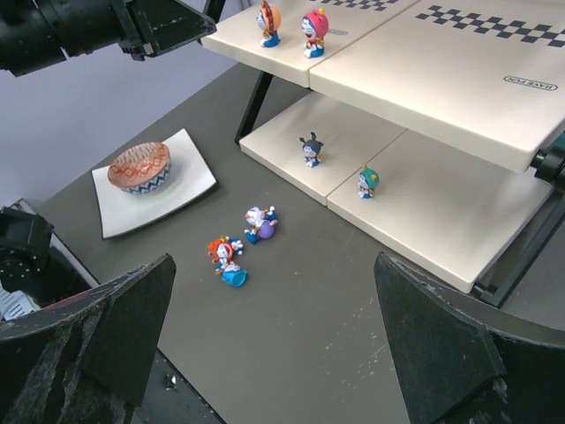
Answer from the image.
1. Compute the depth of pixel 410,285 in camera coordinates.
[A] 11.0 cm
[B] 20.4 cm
A
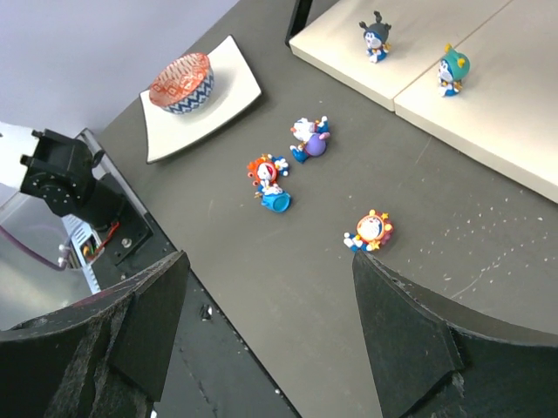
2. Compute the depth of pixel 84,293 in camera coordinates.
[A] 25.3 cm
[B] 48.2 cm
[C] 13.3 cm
B
